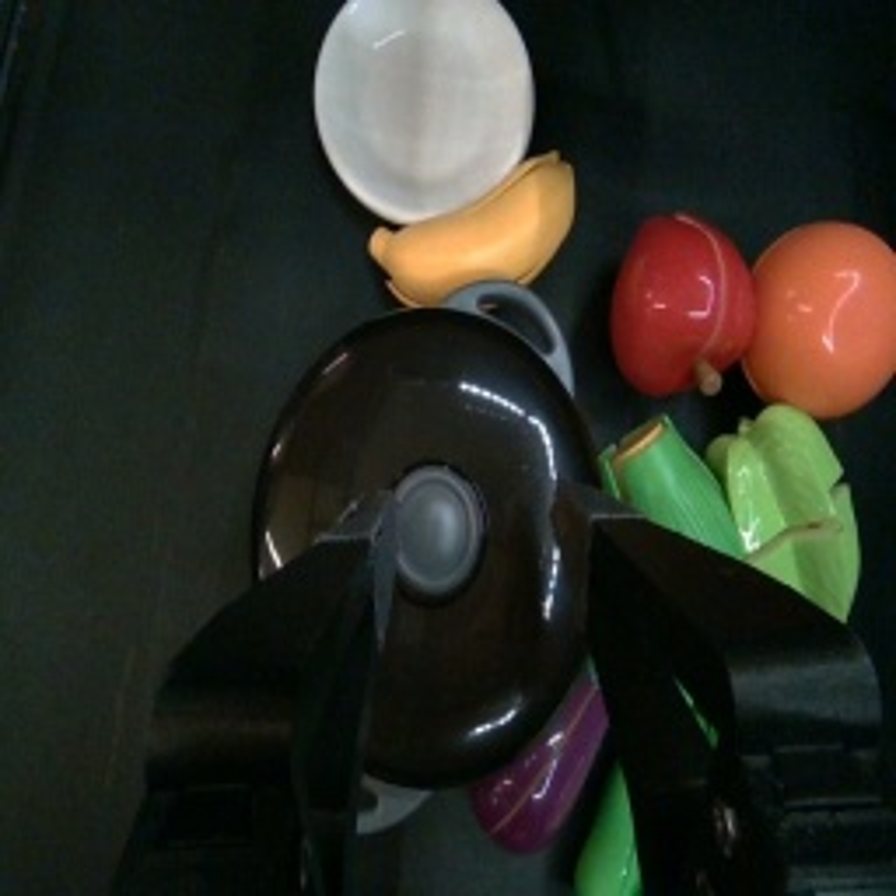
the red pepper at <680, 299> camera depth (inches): 8.1
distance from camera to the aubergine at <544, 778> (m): 0.186
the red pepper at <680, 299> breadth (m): 0.053
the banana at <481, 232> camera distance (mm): 222
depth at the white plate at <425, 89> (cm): 25.3
